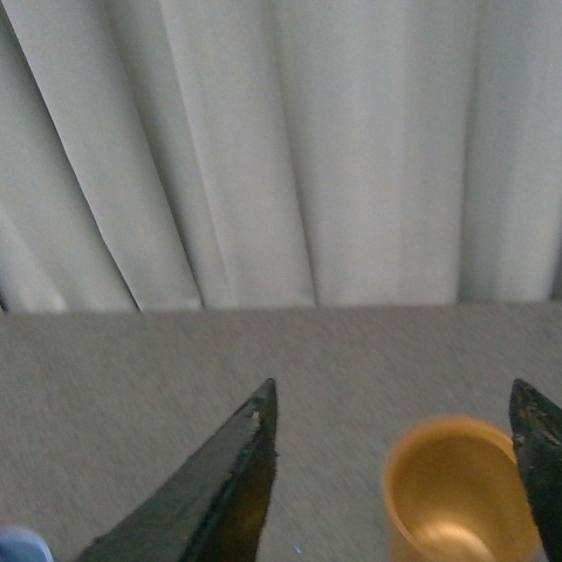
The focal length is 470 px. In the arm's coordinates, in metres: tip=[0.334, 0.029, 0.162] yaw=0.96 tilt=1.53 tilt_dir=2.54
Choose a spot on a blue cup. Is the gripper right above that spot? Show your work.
Blue cup: at (14, 543)
Spot straight below the gripper: below the image
Gap right in the image ~ -0.204 m
Gap up in the image ~ 0.061 m
Image right, in the arm's axes = (cos(yaw), sin(yaw)) = (cos(0.96), sin(0.96)) = (0.574, 0.819)
Image up, in the arm's axes = (-sin(yaw), cos(yaw)) = (-0.819, 0.574)
Move = gap right * image right + gap up * image up = -0.204 * (0.574, 0.819) + 0.061 * (-0.819, 0.574) = (-0.167, -0.132) m
Target = tip + move = (0.334, 0.029) + (-0.167, -0.132) = (0.167, -0.103) m
Distance to move = sqrt((-0.167)**2 + (-0.132)**2) = 0.213 m
Lined up (within 0.02 m)? 0.213 >= 0.02, so no
